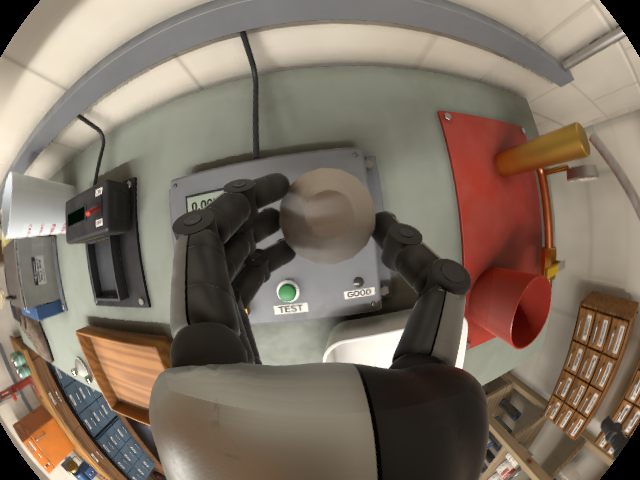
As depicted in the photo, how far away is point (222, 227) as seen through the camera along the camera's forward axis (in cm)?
8.0

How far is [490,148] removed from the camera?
0.305 m

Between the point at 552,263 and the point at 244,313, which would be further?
the point at 552,263

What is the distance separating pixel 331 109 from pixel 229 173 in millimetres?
183

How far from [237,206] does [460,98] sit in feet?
1.499

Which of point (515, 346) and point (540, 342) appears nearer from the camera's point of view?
point (515, 346)

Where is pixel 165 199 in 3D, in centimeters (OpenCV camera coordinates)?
(-25.7, -6.7, 30.4)

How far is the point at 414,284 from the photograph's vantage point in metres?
0.098

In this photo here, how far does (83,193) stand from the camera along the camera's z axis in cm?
23.0

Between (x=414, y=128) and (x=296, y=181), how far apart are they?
0.294 meters

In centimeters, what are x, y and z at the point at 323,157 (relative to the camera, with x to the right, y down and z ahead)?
(0.4, -10.5, 26.8)

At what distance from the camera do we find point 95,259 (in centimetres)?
28.7

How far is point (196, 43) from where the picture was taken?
174mm

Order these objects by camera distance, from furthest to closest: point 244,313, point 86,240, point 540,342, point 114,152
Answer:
1. point 540,342
2. point 114,152
3. point 86,240
4. point 244,313

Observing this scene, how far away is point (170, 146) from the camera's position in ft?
0.984

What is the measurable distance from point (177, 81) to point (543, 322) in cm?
73.8

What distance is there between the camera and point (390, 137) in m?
0.308

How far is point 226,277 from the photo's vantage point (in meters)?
0.061

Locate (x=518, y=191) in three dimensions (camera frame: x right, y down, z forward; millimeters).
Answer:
(395, -97, 309)

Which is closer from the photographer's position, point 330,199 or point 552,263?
point 330,199

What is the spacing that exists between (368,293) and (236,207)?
0.227m

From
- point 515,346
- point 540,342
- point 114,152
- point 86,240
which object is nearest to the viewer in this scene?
point 515,346

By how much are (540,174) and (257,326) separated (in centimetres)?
58.9
